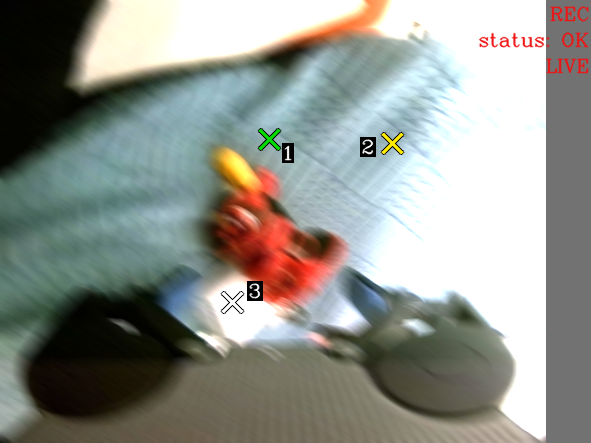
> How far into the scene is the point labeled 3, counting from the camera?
Relative to the camera, the point labeled 3 sits at a depth of 183 mm.
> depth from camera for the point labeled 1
From where the picture was taken, the point labeled 1 is about 189 mm away.
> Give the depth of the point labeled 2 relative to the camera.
The camera sees the point labeled 2 at a depth of 171 mm.
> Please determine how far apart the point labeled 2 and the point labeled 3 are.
As the crow flies, the point labeled 2 to the point labeled 3 is 169 mm.
